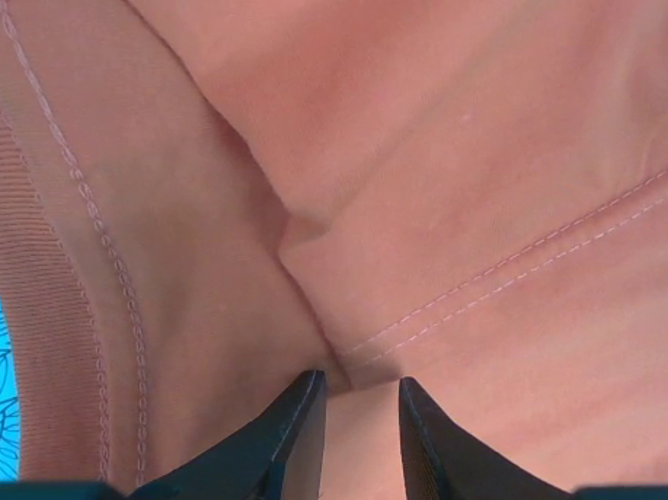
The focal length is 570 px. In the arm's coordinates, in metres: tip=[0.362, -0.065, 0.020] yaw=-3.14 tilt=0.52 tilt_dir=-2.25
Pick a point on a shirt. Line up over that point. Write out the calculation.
Shirt: pixel (520, 140)
Where the gripper would land: (352, 377)
Error right in the picture ~ 0.041 m
Error up in the picture ~ 0.060 m
Picture right, in the arm's axes = (cos(yaw), sin(yaw)) = (cos(-3.14), sin(-3.14)) = (-1.000, -0.002)
Picture up, in the arm's axes = (-sin(yaw), cos(yaw)) = (0.002, -1.000)
Move = error right * picture right + error up * picture up = 0.041 * (-1.000, -0.002) + 0.060 * (0.002, -1.000) = (-0.041, -0.060) m
Target = tip + move = (0.362, -0.065) + (-0.041, -0.060) = (0.321, -0.125) m
Distance to move = sqrt((-0.041)**2 + (-0.060)**2) = 0.073 m
Lined up before moving (within 0.02 m)? 0.073 >= 0.02, so no
